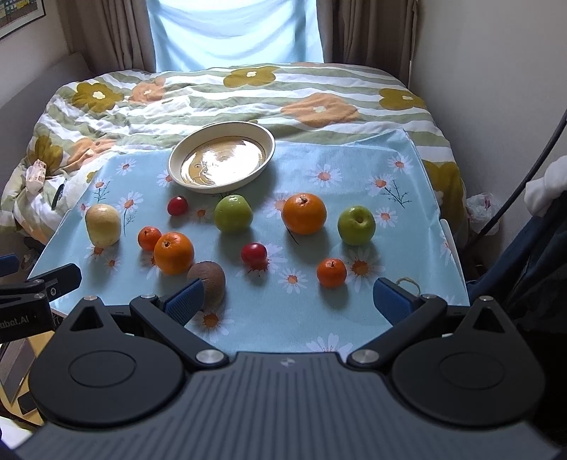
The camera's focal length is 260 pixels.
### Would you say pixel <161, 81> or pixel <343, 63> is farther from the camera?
Pixel <343, 63>

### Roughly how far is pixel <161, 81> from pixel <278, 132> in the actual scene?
88.4 cm

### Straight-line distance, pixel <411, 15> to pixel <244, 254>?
150.0 cm

